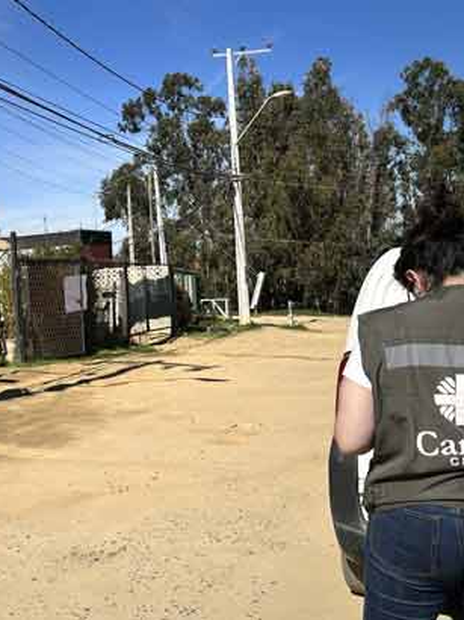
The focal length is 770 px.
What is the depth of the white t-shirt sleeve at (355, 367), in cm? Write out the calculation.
Edges: (354, 339), (368, 389)
True span ≈ 14.0 cm
Apparent span = √((368 − 354)² + (389 − 339)²) = 52 px
Distance from the camera = focal length × true span / apparent span = 770 × 14.0 / 52 = 207.3 cm
